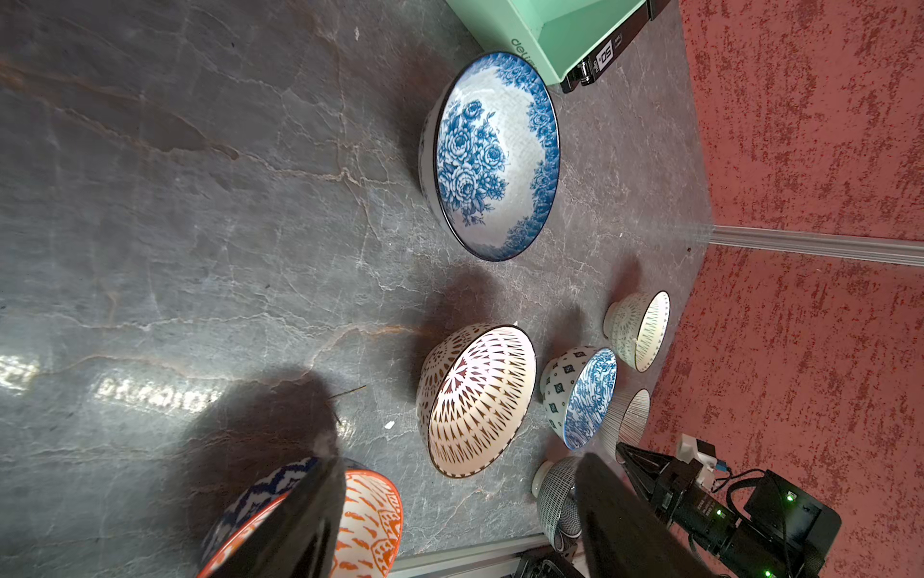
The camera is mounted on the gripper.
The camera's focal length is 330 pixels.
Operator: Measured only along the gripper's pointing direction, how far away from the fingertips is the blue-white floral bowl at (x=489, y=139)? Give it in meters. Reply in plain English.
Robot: The blue-white floral bowl at (x=489, y=139) lies ahead of the gripper tips, along the gripper axis, by 0.209 meters.
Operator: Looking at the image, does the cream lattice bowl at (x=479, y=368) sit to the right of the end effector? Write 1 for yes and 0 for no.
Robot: 1
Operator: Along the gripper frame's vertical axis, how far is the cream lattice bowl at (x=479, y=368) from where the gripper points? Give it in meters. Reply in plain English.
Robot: For the arm to point straight at the cream lattice bowl at (x=479, y=368), its up/down shift in the gripper frame is 0.106 meters down.
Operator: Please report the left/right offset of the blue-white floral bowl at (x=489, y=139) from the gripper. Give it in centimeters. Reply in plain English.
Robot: The left/right gap between the gripper fingers and the blue-white floral bowl at (x=489, y=139) measures 2.4 centimeters right.
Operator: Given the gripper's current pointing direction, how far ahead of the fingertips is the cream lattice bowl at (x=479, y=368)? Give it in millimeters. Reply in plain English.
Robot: Along the tool axis, the cream lattice bowl at (x=479, y=368) sits beyond the tool tip by 168 millimeters.
